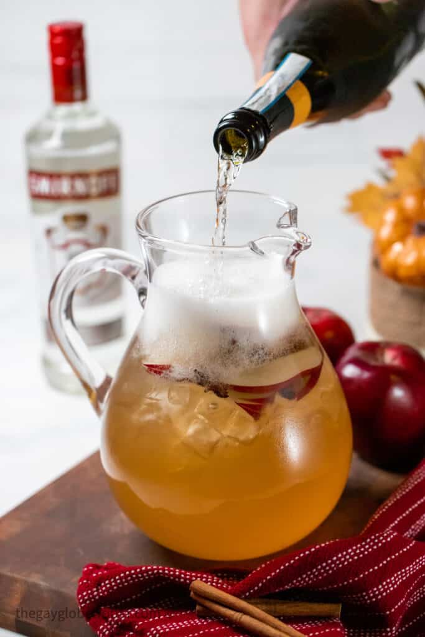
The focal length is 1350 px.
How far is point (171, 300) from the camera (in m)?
0.787
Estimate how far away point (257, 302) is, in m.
0.779
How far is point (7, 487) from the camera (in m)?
0.991
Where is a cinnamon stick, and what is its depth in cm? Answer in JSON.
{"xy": [288, 608], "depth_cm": 77.3}
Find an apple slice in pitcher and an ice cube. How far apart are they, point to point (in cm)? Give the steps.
Apple slice in pitcher: pixel (282, 386), depth: about 78.5 cm
Ice cube: pixel (239, 426), depth: about 77.4 cm
Gap across the image: about 3.3 cm
Depth gap = 78.5 - 77.4 = 1.1 cm
Total distance = sqrt(gap across the image^2 + depth gap^2) = sqrt(3.3^2 + 1.1^2) = 3.5 cm
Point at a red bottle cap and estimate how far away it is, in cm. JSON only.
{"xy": [68, 61], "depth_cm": 108.3}
